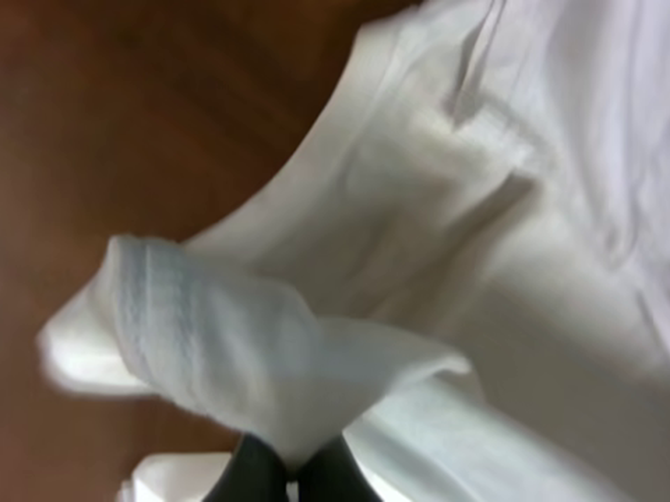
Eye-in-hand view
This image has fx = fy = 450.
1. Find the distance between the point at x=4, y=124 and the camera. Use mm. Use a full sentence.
The distance between the lens and the point at x=4, y=124 is 161 millimeters.
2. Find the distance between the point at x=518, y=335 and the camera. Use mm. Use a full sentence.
The distance between the lens and the point at x=518, y=335 is 238 millimeters.
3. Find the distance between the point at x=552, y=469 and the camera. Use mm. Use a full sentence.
The distance between the lens and the point at x=552, y=469 is 252 millimeters.
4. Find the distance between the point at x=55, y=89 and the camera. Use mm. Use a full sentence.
The distance between the lens and the point at x=55, y=89 is 163 millimeters.
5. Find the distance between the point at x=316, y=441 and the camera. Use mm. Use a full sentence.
The distance between the lens and the point at x=316, y=441 is 69 millimeters.
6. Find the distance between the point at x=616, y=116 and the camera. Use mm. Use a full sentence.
The distance between the lens and the point at x=616, y=116 is 222 millimeters.
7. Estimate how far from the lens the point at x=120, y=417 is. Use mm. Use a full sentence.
The distance between the lens and the point at x=120, y=417 is 189 millimeters.
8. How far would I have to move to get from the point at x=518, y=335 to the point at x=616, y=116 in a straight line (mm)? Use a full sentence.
The real-world distance between the point at x=518, y=335 and the point at x=616, y=116 is approximately 114 millimeters.
